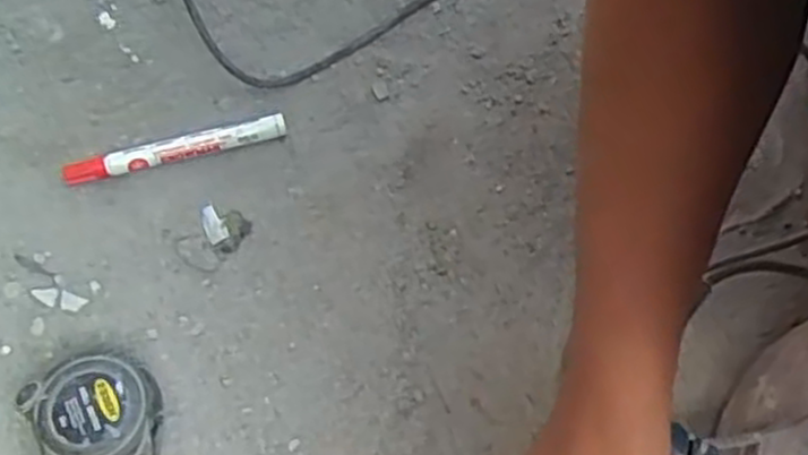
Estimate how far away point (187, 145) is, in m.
0.583
